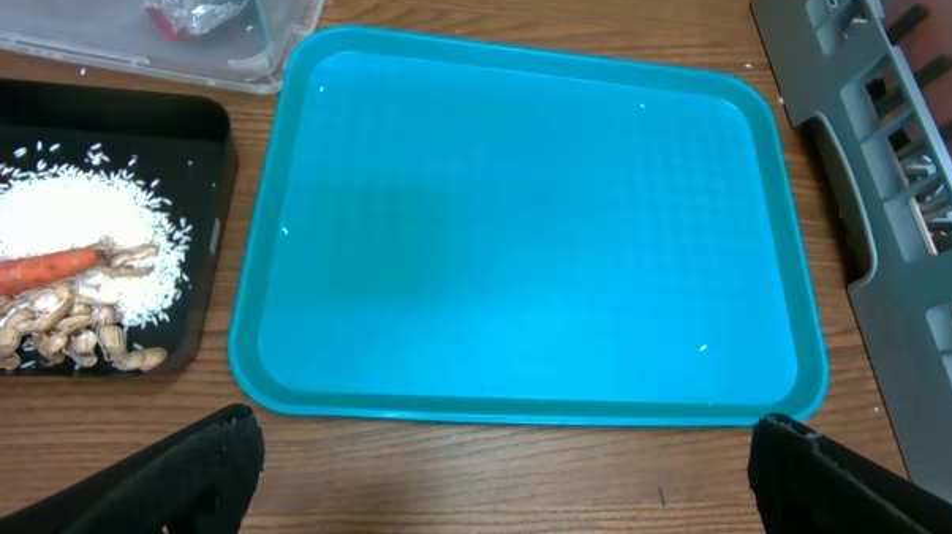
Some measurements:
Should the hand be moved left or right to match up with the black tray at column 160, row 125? left
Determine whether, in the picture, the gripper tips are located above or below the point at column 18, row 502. above
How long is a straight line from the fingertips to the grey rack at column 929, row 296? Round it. 0.39 m
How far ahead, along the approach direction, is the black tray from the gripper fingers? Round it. 0.29 m
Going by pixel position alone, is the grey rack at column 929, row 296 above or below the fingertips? above
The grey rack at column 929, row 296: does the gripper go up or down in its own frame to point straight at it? down
